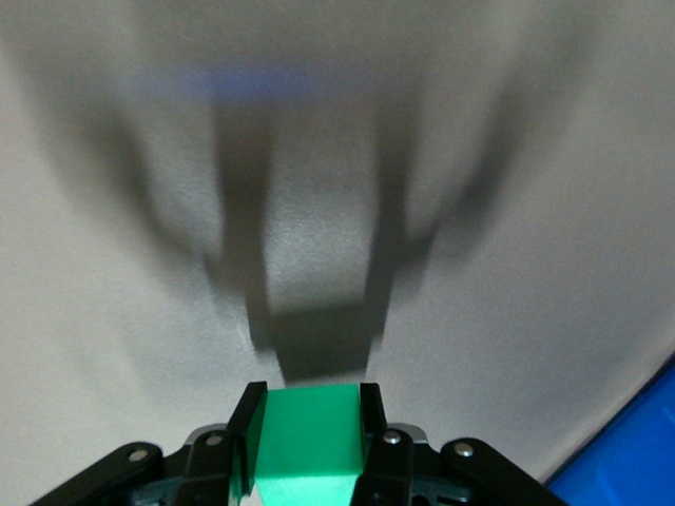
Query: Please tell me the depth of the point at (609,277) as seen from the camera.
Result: 16.4 cm
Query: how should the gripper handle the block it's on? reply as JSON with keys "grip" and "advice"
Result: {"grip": "hold by two opposite sides", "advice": "keep steady, moderate pressure and lower it onto the surface before opening the jaws"}
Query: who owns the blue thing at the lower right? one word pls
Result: Unknown
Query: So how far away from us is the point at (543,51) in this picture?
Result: 10.6 cm
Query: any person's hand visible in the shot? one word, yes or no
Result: No
